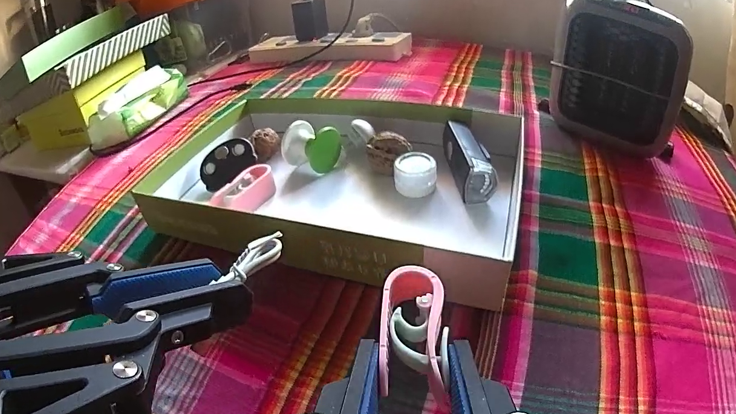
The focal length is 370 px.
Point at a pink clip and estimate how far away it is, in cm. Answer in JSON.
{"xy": [407, 281], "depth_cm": 13.4}
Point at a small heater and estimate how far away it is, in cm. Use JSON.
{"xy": [622, 55], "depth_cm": 22.3}
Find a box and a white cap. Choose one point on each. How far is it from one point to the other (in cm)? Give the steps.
Box: at (357, 232), depth ≈ 16.0 cm
White cap: at (413, 169), depth ≈ 22.5 cm
Gap in the image plane ≈ 5.0 cm
Depth gap = 22.5 - 16.0 = 6.5 cm
Straight-line distance = sqrt(gap in the image plane^2 + depth gap^2) = sqrt(5.0^2 + 6.5^2) = 8.2 cm
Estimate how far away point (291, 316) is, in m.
0.18
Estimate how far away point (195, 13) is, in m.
0.45
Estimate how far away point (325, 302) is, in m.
0.18
